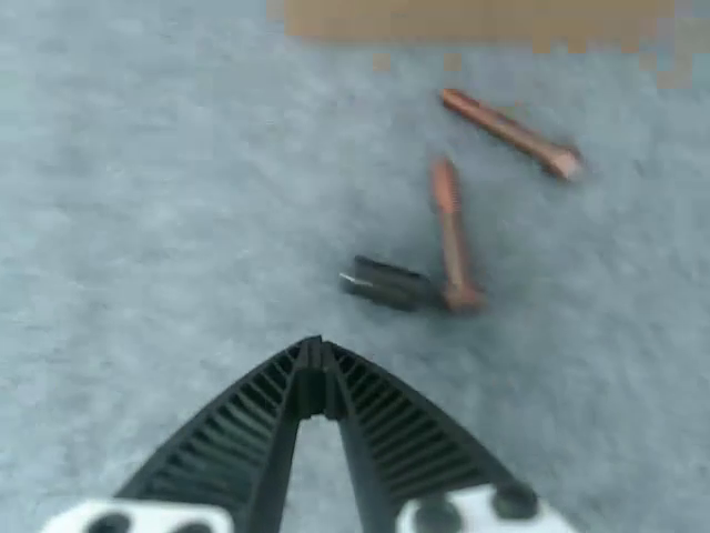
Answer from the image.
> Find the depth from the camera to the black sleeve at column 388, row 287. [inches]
The camera is 8.6 inches from the black sleeve at column 388, row 287.
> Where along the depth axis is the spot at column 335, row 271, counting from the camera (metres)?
Roughly 0.235 metres from the viewpoint.
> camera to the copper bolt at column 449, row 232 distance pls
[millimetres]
Looks like 229 millimetres.
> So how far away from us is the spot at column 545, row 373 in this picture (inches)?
The spot at column 545, row 373 sits about 8.7 inches away.
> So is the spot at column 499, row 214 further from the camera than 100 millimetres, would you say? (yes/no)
Yes
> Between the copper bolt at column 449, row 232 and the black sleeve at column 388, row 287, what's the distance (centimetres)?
Around 3.9 centimetres, point to point.
